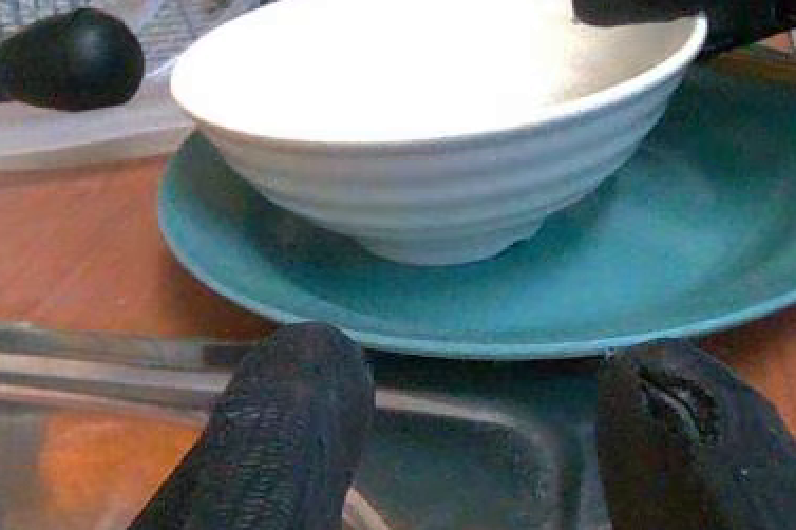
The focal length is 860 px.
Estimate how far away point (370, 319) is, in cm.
24.0
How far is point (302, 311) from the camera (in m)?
0.229
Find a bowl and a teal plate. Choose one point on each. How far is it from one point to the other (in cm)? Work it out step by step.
Bowl: pixel (425, 110), depth ≈ 30.9 cm
Teal plate: pixel (763, 191), depth ≈ 26.8 cm
Difference in the image plane ≈ 11.1 cm
Depth difference = 30.9 - 26.8 = 4.1 cm
Straight-line distance = √(difference in the image plane² + depth difference²) = √(11.1² + 4.1²) = 11.8 cm
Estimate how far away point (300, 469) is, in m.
0.070
